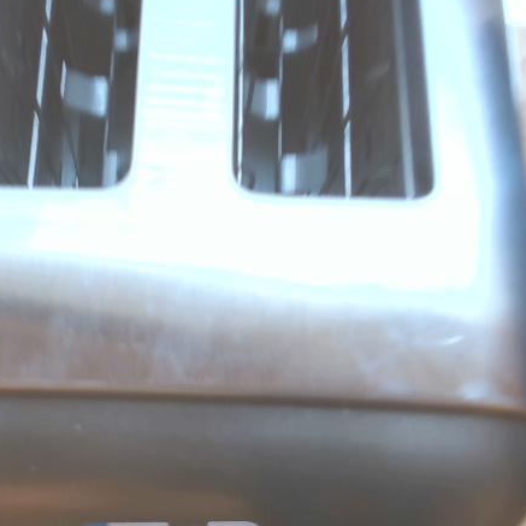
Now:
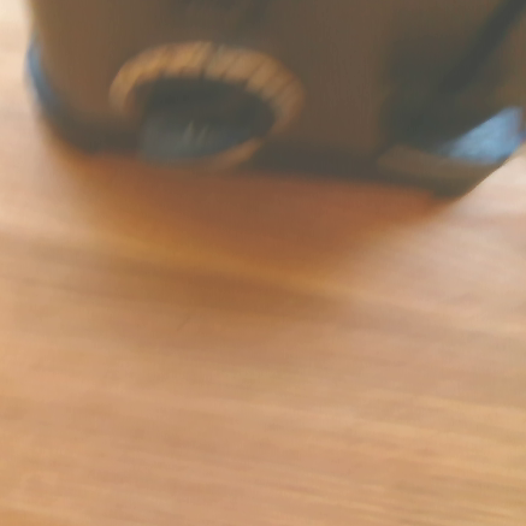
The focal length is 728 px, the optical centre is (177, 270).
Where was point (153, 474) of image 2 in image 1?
out of view
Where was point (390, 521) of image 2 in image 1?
out of view
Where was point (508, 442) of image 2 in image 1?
out of view
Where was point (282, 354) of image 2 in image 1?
out of view
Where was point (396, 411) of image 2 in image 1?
out of view
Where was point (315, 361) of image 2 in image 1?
out of view
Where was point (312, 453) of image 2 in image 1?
out of view
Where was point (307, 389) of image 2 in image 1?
out of view
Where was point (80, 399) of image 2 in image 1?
out of view
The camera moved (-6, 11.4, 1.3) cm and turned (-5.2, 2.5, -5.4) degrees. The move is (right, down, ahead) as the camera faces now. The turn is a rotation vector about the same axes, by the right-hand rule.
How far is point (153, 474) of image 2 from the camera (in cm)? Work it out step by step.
In image 1: out of view, so can't triangulate
Estimated depth ≈ 25.6 cm
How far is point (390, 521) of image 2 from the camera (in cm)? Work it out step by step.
In image 1: out of view, so can't triangulate
Estimated depth ≈ 25.8 cm
